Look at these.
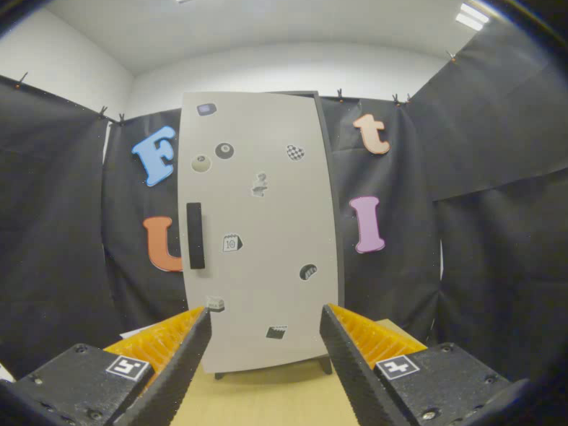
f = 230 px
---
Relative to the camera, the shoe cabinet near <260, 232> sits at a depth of 500 mm.
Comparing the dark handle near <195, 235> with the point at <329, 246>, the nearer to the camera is the dark handle near <195, 235>.
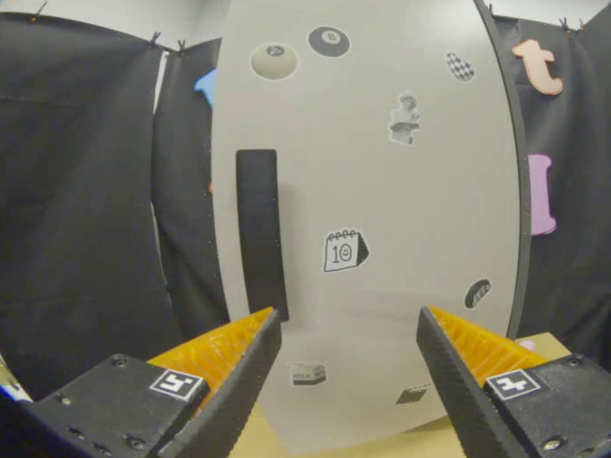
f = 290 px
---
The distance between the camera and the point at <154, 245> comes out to 1023 mm.
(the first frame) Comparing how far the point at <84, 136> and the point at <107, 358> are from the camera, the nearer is the point at <107, 358>.
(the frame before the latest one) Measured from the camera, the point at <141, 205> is 1033 mm away.
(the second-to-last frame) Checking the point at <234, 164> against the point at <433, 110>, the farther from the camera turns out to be the point at <433, 110>.
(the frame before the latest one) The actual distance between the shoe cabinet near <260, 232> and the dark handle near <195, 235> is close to 139 mm.
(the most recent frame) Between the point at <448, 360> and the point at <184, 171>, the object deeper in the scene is the point at <184, 171>.
